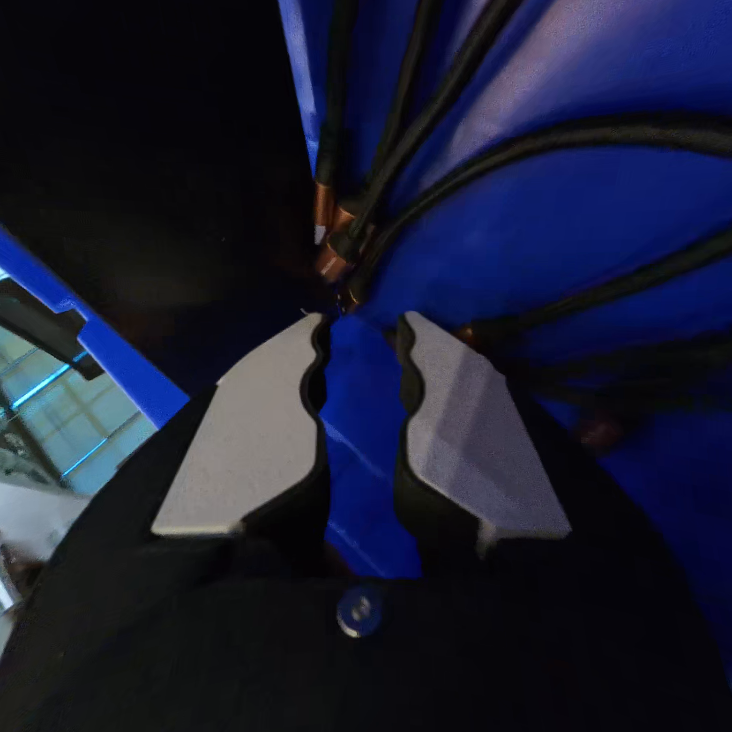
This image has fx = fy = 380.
1. Please tell me the depth of the spot at pixel (283,684) as seen from the camera. Give it in inches.
Somewhere near 1.8 inches.
2. How far away does the spot at pixel (185,9) sit from the point where this was shot (inches)?
Roughly 2.6 inches from the viewpoint.
3. the spot at pixel (245,81) further from lens than the spot at pixel (620,458)
nope
4. Between the spot at pixel (245,81) and the spot at pixel (11,282), what's the distance (inches)?
Estimated: 41.2 inches.
5. How far away from the viewer does the spot at pixel (11,282) sit (inches)?
31.7 inches or so.
